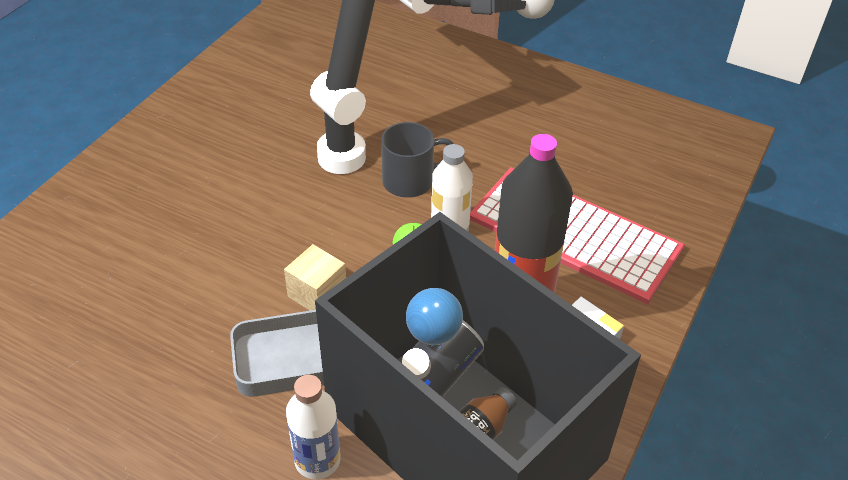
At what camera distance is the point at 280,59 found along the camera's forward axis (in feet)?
5.59

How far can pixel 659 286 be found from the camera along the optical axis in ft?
4.39

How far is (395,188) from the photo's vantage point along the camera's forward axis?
4.764ft

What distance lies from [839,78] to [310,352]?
211.5 cm

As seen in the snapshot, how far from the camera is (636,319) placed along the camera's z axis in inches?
51.21

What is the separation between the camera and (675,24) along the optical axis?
2.90m

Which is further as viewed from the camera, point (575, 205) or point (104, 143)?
point (104, 143)

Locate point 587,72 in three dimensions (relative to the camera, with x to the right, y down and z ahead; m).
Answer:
(0.298, -0.306, 1.690)

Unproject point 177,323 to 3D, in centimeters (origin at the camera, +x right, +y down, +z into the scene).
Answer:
(-34.2, 11.6, 128.3)

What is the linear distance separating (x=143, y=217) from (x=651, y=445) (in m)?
1.10

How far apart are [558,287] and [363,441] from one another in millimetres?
373

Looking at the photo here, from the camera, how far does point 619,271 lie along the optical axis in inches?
52.71

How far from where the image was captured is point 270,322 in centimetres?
126.0

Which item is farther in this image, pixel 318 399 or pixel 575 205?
pixel 575 205

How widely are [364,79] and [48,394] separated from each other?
30.48 inches

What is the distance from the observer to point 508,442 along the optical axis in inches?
45.67

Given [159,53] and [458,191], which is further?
[159,53]
